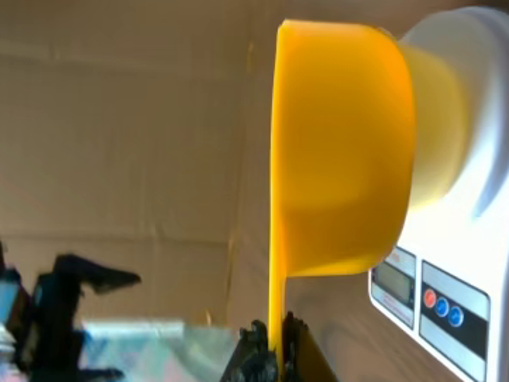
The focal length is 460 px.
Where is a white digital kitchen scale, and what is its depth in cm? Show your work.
Position in the image: (447, 282)
Edge pixels: (440, 361), (487, 9)
Apparent span = √((487 - 440)² + (361 - 9)²) = 355 px
Physical span ≈ 21.3 cm
Distance = focal length · physical span / apparent span = 460 · 21.3 / 355 = 27.6 cm
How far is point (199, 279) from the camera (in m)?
1.103
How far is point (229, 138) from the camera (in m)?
1.065
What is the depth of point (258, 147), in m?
0.898
